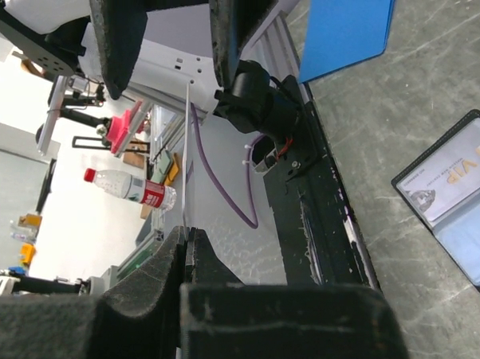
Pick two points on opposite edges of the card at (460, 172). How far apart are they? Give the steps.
True size: about 5.4 cm
Edge pixels: (441, 146), (475, 191)
Size in the image = sqrt((475 - 441)^2 + (191 - 146)^2) = 56 px
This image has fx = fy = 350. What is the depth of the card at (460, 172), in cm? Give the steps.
Depth = focal length * true size / size in the image = 350 * 5.4 / 56 = 33.8 cm
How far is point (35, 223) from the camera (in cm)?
270.4
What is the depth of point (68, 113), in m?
1.41
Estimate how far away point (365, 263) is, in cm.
38.4
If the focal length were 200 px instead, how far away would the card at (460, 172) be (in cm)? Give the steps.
Depth = focal length * true size / size in the image = 200 * 5.4 / 56 = 19.3 cm
